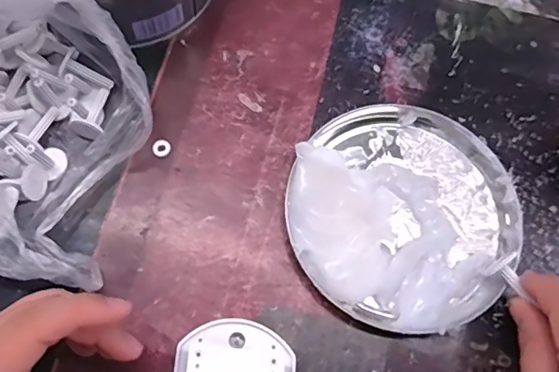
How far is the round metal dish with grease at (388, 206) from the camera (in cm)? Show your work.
Edge pixels: (283, 216), (522, 216)
True span ≈ 13.3 cm
Span in the image = 522 - 283 = 239 px
Focal length ≈ 510 px
Distance from the camera = focal length × true span / span in the image = 510 × 13.3 / 239 = 28.4 cm
